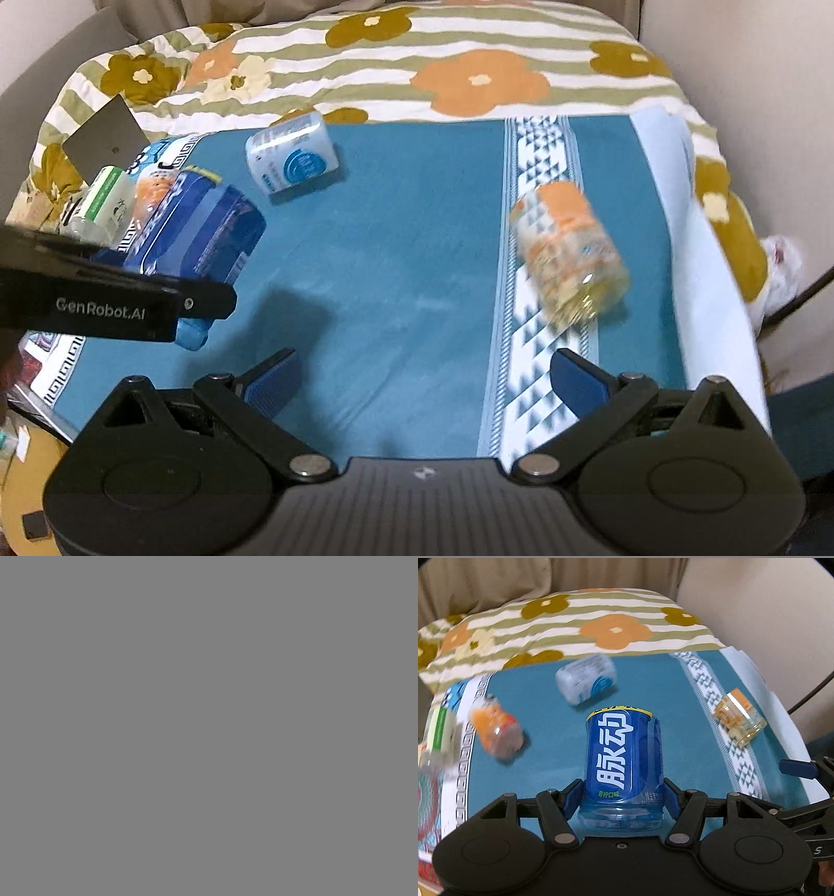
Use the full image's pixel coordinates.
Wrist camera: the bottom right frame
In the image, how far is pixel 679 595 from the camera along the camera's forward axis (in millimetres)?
1064

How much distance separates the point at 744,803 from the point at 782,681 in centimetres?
84.0

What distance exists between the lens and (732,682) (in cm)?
35.7

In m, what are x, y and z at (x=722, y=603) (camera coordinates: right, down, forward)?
(0.539, -0.730, 0.754)

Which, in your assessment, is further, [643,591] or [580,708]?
[643,591]

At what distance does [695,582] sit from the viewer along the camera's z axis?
2.830 ft

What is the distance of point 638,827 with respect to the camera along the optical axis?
116 mm

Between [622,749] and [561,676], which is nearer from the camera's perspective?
[622,749]

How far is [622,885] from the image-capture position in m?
0.042

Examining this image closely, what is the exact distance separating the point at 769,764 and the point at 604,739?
306 millimetres

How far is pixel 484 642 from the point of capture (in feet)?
2.148

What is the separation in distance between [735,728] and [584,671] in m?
0.241

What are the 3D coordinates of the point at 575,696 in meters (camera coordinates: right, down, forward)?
(-0.065, -0.057, 0.257)

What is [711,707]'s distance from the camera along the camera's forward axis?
0.316 meters

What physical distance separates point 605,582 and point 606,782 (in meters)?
1.425

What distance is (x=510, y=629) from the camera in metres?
0.694

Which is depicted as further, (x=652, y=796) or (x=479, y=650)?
(x=479, y=650)

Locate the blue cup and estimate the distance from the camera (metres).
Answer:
(623, 763), 0.124 metres
